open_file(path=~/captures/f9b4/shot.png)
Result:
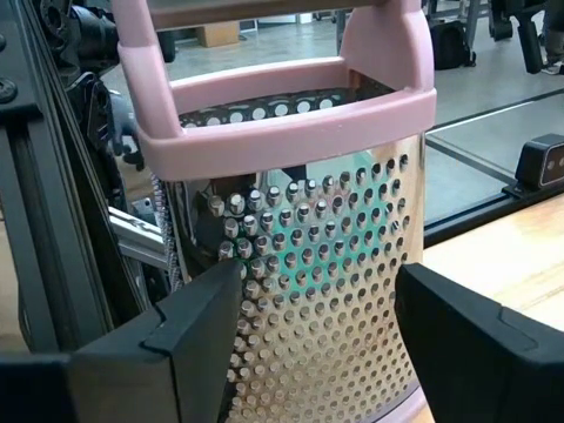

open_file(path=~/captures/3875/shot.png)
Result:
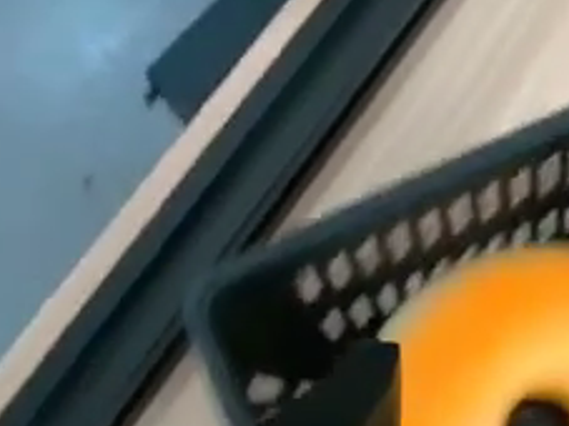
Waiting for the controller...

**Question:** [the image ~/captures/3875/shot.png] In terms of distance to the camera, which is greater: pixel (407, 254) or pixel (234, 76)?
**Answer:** pixel (234, 76)

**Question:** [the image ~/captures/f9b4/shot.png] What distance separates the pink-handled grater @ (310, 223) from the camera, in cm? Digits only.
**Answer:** 14.0

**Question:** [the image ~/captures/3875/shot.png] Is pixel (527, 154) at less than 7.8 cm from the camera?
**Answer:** No.

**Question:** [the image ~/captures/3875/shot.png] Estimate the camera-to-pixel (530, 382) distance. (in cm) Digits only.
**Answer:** 14.5

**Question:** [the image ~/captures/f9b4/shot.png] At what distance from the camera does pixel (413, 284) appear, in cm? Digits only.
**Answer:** 9.1

